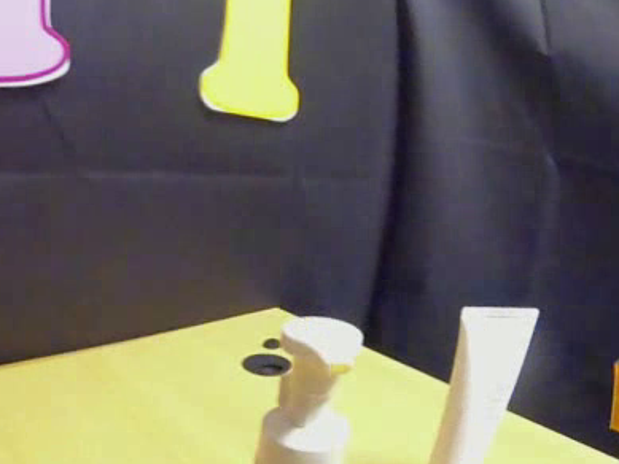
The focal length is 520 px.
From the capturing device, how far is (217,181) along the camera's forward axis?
23.52 inches

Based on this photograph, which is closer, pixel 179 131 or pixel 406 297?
pixel 179 131

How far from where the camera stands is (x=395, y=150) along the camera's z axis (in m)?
0.866

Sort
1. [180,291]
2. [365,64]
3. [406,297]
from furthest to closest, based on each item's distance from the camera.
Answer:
[406,297]
[365,64]
[180,291]

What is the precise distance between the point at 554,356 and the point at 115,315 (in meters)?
0.685

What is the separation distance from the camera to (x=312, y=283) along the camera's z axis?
2.659ft

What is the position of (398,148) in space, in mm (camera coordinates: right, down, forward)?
(156, -161, 864)

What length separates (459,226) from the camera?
2.724 feet

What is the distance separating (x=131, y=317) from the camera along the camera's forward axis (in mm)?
575

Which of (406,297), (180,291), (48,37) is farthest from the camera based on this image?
(406,297)

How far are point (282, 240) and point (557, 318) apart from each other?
0.474m

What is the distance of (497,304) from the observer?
81.0 cm

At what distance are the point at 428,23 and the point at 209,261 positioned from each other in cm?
59.8

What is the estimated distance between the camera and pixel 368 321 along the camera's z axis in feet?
3.010

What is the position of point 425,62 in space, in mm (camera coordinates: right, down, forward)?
(213, -326, 824)

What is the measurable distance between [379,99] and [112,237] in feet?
1.620

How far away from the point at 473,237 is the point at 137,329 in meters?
0.548

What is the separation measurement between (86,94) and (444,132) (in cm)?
58.1

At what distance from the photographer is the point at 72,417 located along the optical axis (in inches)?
15.95

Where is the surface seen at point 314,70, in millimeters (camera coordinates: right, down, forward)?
(18, -245, 666)

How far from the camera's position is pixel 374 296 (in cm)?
91.7

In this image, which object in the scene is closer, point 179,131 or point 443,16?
point 179,131
